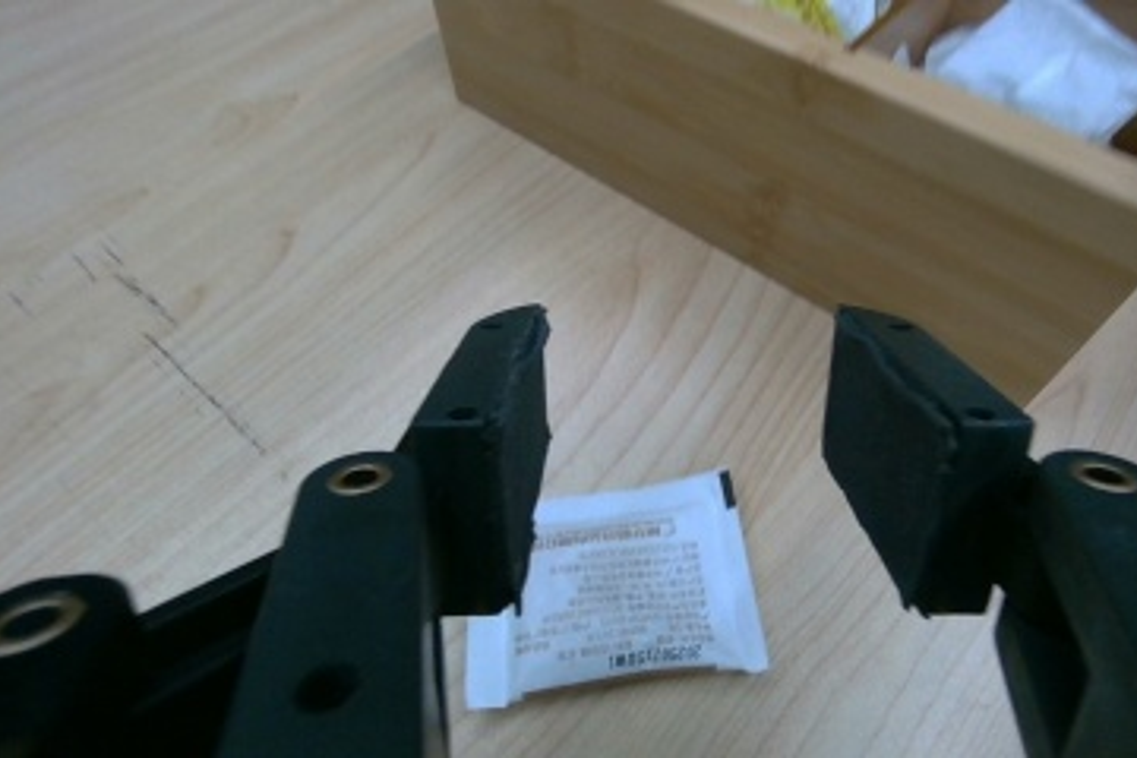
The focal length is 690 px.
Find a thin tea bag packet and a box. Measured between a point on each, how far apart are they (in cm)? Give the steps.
Thin tea bag packet: at (639, 607), depth ~ 16.2 cm
Box: at (923, 210), depth ~ 16.5 cm
Gap across the image ~ 11.7 cm
Depth gap = 16.5 - 16.2 = 0.3 cm
Distance = sqrt(gap across the image**2 + depth gap**2) = sqrt(11.7**2 + 0.3**2) = 11.7 cm
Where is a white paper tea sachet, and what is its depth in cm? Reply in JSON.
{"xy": [1046, 61], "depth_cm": 16.3}
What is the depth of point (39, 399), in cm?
19.6
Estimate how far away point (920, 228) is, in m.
0.169
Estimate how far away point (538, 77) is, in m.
0.227
